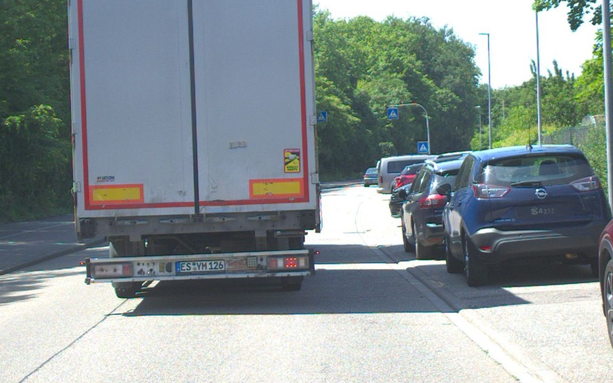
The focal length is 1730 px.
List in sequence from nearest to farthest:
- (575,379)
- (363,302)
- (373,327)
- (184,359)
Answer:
(575,379)
(184,359)
(373,327)
(363,302)

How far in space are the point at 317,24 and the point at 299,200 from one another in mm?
1778

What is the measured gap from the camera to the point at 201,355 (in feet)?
45.0

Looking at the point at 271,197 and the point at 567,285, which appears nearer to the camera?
the point at 271,197

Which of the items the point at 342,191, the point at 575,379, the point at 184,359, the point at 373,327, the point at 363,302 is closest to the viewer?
the point at 575,379

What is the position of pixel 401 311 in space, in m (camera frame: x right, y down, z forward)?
(0.94, 1.19, 17.28)

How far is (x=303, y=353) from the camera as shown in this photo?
1377cm

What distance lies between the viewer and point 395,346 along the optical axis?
555 inches

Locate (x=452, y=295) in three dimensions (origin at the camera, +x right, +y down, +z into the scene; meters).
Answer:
(1.64, 1.16, 19.39)

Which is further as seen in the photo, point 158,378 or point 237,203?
point 237,203

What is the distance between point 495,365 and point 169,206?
217 inches

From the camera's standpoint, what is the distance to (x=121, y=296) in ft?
66.8

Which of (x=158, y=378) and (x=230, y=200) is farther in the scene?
(x=230, y=200)

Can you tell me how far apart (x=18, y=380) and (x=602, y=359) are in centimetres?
427

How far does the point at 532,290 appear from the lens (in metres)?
18.9

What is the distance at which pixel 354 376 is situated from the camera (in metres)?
12.3

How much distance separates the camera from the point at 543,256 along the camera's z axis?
20347 millimetres

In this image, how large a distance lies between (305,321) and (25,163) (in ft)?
144

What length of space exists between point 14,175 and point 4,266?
28.4m

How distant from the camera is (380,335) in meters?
15.0

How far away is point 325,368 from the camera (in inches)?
502

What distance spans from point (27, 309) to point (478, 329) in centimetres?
610

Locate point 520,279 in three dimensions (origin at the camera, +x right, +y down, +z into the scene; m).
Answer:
(2.52, 1.03, 20.40)
